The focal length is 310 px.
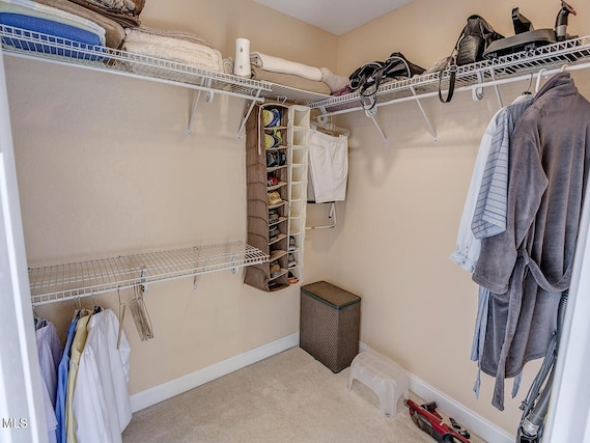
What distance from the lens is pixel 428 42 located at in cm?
187

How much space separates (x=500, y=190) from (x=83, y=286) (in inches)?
71.9

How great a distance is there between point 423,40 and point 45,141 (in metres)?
2.12

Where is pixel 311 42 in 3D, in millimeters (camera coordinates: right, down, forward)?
(126, -1333, 2331)

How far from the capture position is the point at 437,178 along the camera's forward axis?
1.85m

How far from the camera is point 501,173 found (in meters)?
1.11

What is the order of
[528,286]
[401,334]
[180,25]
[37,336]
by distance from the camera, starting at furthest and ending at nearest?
1. [401,334]
2. [180,25]
3. [37,336]
4. [528,286]

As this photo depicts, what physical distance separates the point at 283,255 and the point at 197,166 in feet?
2.60

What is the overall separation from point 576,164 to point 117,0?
1848mm

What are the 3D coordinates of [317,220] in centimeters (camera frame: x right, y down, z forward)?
(19, -1, 254)

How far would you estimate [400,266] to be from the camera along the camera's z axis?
210 centimetres

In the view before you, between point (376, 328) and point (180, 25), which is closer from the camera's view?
point (180, 25)

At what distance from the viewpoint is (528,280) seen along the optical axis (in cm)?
113

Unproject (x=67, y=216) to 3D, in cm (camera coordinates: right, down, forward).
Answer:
(-112, -3, 158)

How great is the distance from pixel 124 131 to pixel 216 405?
5.51ft

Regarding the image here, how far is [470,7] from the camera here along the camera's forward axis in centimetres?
167

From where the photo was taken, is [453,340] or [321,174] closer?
[453,340]

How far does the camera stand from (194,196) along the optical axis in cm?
194

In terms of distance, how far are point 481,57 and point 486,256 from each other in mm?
927

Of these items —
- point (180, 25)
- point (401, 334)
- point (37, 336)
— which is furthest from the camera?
point (401, 334)

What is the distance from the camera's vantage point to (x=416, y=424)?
180 cm

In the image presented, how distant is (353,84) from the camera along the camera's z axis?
2014mm

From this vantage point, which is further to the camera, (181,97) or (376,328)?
(376,328)
